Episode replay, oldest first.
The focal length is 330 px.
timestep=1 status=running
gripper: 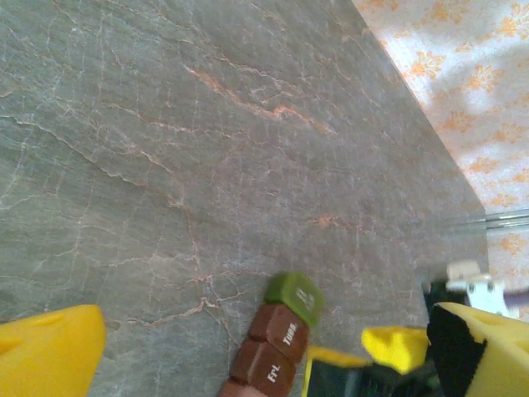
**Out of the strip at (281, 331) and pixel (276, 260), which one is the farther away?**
I'd go with pixel (276, 260).

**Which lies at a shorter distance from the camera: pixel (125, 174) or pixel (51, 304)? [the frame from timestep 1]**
The closer one is pixel (51, 304).

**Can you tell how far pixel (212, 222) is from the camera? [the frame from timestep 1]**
Estimated at 9.1 inches.

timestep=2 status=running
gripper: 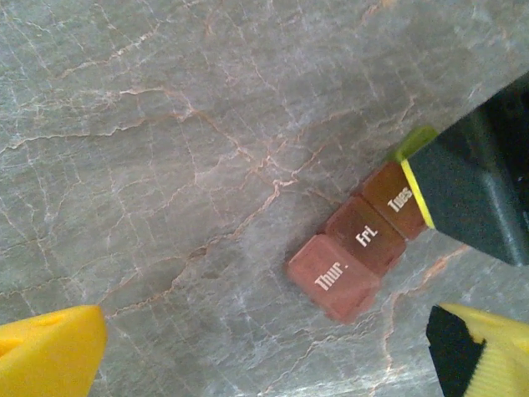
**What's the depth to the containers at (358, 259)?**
Approximately 6.6 inches.

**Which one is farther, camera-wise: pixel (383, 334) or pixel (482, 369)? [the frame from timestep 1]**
pixel (383, 334)

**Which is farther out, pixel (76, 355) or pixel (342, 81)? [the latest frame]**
Pixel (342, 81).

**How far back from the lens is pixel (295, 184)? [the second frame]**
7.6 inches or so.

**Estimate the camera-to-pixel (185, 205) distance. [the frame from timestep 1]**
Looks like 8.6 inches.

